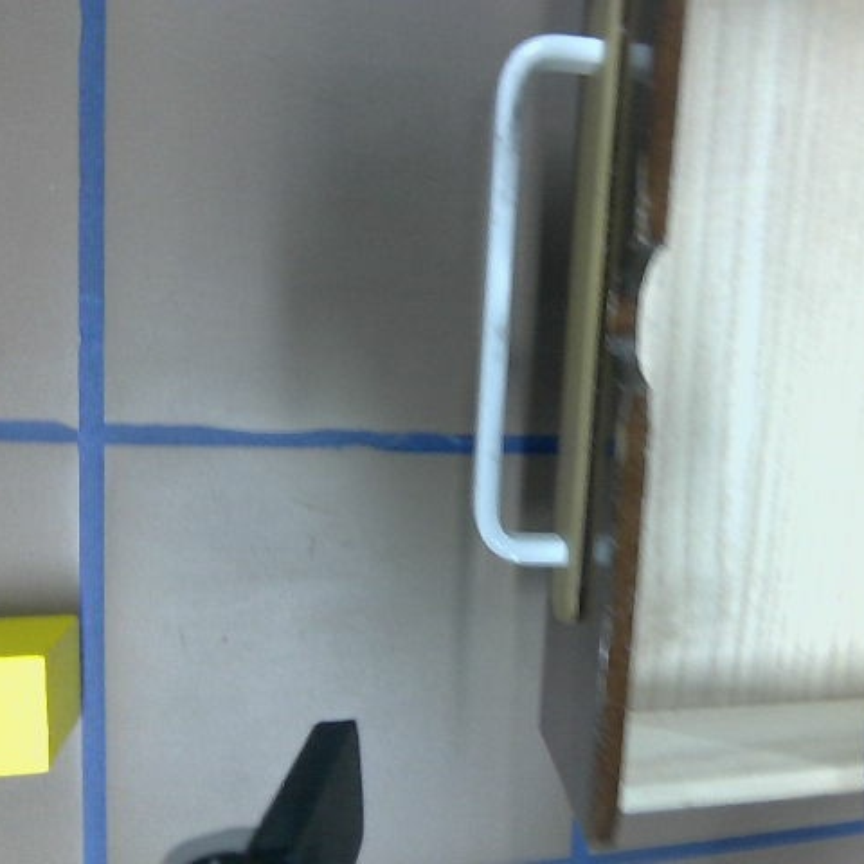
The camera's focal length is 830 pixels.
(1) For the next grasp on the block, shift left or shift right?
Solution: left
(2) Please estimate how far the block lies ahead of the gripper tips along its pointing axis. Give it in millimetres. Just the number.
Solution: 161
